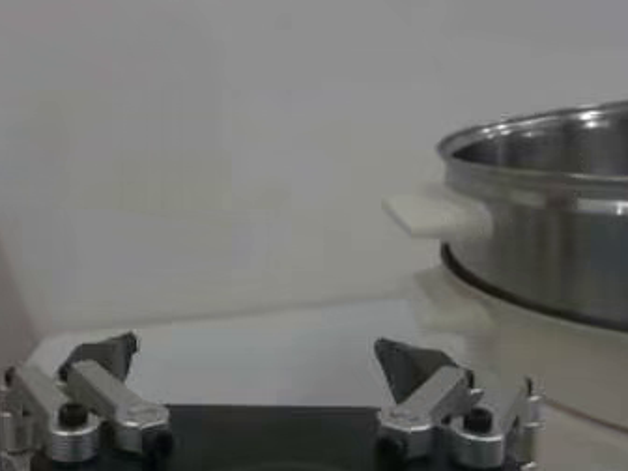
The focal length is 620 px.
Say the depth of point column 419, row 40.
Answer:
67.2 cm.
what depth is point column 309, row 384 at
Answer:
57.9 cm.
depth of point column 215, row 367
Answer:
62.3 cm.
